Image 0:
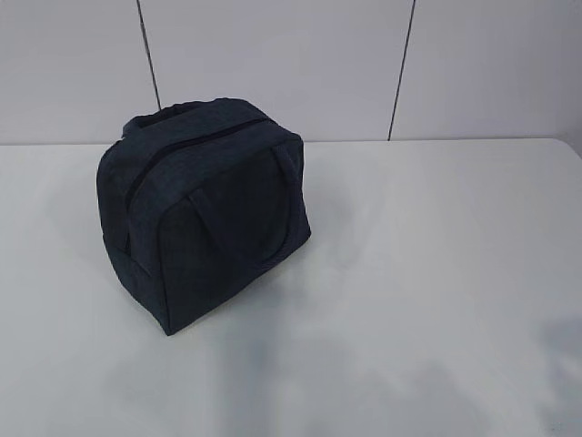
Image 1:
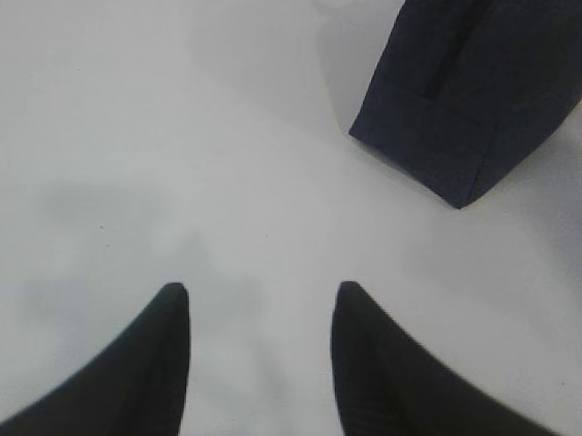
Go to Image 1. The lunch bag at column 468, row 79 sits 36.8 cm from the camera.
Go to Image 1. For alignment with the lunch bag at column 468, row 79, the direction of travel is right.
